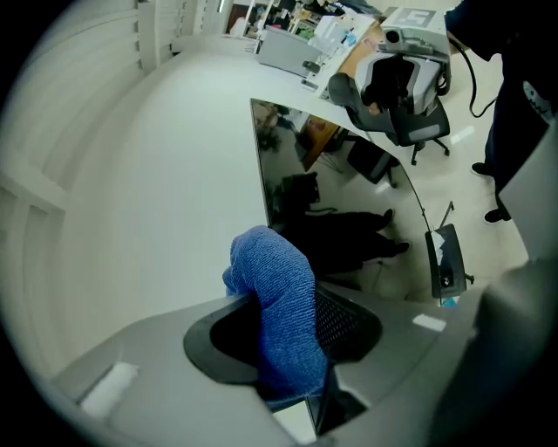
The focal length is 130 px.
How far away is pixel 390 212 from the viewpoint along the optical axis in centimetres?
121.5

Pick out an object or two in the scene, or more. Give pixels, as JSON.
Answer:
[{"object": "blue cloth", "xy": [272, 287]}]
